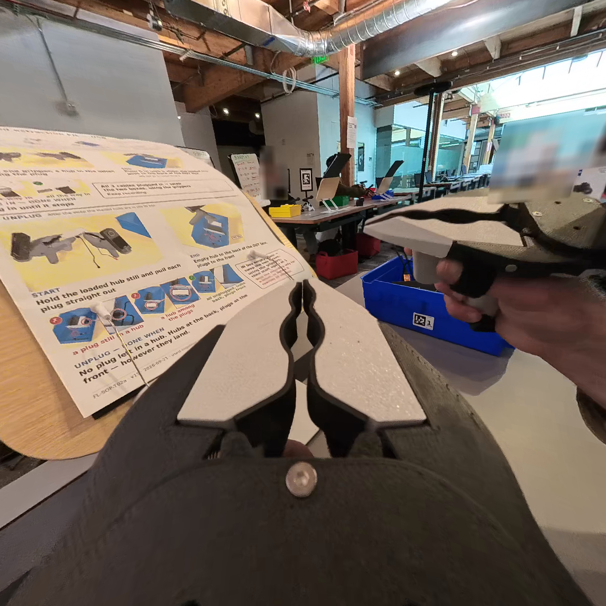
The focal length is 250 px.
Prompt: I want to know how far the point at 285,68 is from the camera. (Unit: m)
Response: 4.462 meters

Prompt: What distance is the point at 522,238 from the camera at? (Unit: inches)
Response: 6.5 inches

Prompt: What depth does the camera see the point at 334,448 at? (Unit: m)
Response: 0.321 meters

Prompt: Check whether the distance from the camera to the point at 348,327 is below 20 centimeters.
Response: yes

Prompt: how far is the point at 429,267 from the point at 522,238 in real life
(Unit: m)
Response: 0.059 meters

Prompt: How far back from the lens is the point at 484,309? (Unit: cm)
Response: 22.7 centimeters

